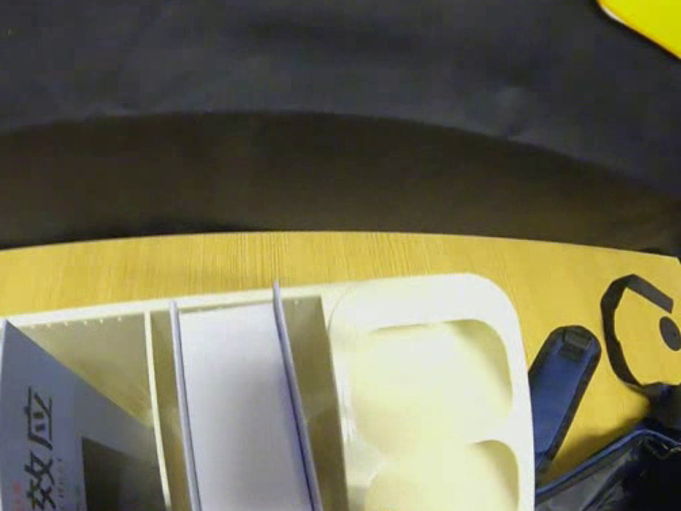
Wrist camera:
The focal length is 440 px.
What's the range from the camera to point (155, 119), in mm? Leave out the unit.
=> 263
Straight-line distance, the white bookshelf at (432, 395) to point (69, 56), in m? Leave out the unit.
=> 0.285
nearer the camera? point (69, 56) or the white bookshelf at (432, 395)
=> white bookshelf at (432, 395)
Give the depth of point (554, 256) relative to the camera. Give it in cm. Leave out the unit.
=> 44.8
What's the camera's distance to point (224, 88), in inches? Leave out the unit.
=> 10.0
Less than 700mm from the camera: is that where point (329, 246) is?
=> Yep.
